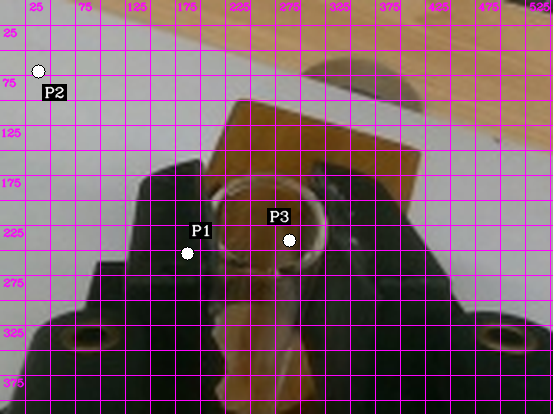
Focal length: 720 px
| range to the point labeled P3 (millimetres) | 96 |
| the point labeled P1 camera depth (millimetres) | 78 |
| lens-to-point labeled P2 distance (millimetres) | 245 |
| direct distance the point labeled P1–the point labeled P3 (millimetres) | 21 |
